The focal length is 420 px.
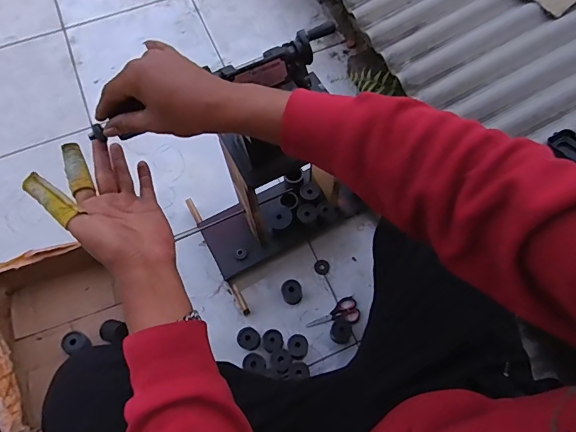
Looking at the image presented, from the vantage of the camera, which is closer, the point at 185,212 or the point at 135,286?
the point at 135,286

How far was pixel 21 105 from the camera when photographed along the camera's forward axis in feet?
3.987

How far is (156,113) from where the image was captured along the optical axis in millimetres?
429

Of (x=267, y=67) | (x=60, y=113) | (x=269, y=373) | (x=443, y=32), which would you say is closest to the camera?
(x=267, y=67)

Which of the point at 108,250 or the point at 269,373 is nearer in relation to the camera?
the point at 108,250

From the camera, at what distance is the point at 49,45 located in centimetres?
128.4

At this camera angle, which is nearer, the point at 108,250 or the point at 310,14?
the point at 108,250

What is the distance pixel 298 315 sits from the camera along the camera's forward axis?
93.5 cm

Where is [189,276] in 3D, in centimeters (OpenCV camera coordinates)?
(-22.8, 14.0, 98.5)

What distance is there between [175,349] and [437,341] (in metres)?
0.373

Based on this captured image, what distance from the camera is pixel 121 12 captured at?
133.7 cm

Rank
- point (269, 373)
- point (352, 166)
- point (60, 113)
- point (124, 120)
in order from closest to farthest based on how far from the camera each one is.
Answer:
point (352, 166), point (124, 120), point (269, 373), point (60, 113)

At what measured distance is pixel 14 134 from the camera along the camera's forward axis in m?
1.183

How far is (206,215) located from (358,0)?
682 millimetres

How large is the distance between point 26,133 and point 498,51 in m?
1.264

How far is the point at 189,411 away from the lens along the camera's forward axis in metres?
0.400

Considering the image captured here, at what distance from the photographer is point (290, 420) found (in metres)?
0.514

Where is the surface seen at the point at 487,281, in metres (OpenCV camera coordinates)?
(0.180, 0.059, 0.371)

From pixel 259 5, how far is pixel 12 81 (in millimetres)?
770

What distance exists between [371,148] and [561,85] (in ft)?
2.479

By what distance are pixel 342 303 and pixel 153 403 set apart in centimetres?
60.8

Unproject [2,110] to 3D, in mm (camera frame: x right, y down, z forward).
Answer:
(-802, -296, 1208)

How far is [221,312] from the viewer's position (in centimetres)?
94.1
